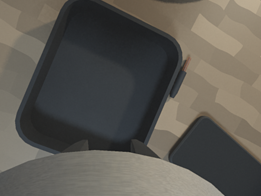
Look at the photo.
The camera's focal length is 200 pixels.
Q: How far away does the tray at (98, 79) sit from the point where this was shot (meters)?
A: ~0.213 m
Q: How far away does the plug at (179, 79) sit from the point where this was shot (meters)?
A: ~0.225 m
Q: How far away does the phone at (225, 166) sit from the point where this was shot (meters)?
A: ~0.241 m
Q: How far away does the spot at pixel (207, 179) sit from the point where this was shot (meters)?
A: ~0.238 m
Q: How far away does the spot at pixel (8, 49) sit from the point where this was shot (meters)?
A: ~0.199 m
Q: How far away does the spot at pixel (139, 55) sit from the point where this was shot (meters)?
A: ~0.220 m
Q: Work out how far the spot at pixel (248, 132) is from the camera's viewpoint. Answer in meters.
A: ~0.253 m
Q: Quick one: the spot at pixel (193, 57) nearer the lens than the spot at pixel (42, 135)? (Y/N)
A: N
